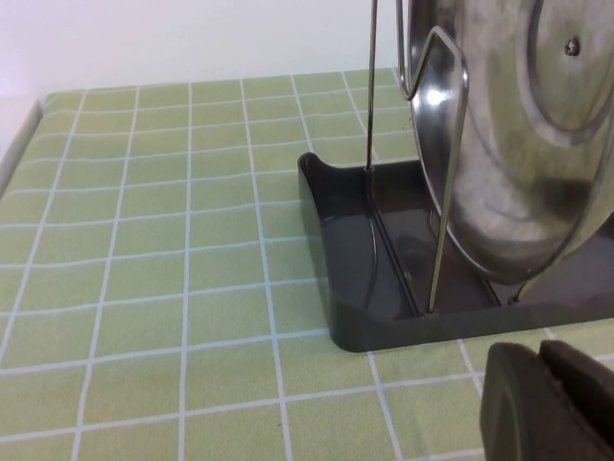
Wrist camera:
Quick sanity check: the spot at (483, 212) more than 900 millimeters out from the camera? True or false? false
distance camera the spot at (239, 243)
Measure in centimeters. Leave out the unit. 39.3
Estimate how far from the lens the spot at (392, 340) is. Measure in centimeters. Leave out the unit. 31.6
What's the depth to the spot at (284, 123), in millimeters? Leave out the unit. 522
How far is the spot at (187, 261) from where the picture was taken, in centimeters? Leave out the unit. 37.9
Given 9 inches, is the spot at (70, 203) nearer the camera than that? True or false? false
